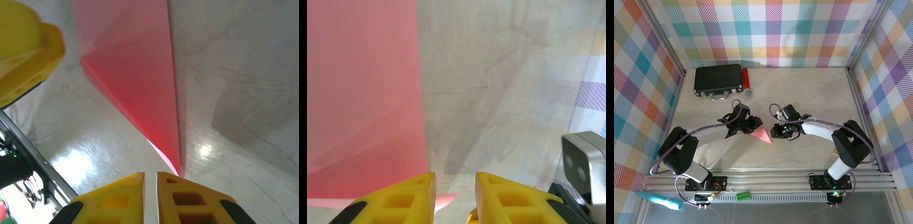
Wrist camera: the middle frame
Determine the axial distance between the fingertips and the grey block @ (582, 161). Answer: Around 3.3 centimeters to go.
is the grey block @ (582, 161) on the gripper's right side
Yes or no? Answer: Yes
